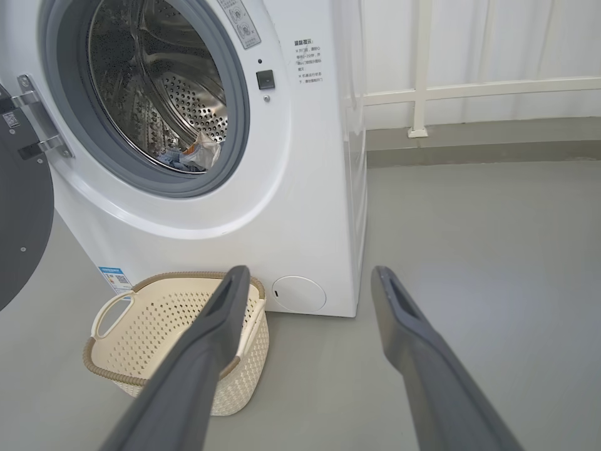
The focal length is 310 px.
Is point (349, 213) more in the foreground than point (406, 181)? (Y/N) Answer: Y
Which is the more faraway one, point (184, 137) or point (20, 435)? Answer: Looks like point (184, 137).
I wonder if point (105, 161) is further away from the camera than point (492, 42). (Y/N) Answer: N
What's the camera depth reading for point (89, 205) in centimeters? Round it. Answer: Close to 55 cm.
